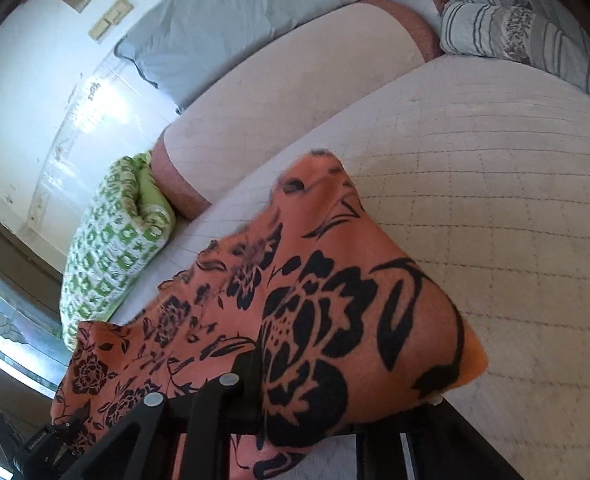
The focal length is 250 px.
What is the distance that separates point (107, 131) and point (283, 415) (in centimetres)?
93.7

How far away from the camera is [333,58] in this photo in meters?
0.41

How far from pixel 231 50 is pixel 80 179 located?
72.5cm

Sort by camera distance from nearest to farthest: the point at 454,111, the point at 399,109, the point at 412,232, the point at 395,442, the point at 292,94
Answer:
the point at 395,442
the point at 412,232
the point at 454,111
the point at 399,109
the point at 292,94

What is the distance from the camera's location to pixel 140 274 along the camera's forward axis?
53.2cm

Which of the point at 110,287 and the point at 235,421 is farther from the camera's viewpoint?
the point at 110,287

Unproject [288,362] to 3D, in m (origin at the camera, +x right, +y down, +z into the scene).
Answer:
(-0.002, 0.037, 0.069)

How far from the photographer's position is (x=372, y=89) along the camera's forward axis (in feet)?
1.41

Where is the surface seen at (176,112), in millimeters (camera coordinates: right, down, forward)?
(-343, -383, 616)

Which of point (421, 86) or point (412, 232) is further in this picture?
point (421, 86)

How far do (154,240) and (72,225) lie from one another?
0.71 meters

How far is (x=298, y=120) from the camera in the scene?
0.47 metres

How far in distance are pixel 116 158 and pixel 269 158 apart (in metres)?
0.60

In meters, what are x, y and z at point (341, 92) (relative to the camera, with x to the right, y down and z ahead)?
(0.094, -0.299, 0.437)

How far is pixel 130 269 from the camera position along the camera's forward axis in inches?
18.20

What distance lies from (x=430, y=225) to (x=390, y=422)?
167mm

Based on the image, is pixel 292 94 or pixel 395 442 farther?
pixel 292 94

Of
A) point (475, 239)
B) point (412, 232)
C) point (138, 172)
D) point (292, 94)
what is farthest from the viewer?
point (138, 172)

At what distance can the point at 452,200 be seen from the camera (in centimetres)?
18.3

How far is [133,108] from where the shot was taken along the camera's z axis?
597mm

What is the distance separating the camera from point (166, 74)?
1.594 feet

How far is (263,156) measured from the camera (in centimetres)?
49.7

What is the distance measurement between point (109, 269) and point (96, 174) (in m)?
0.50
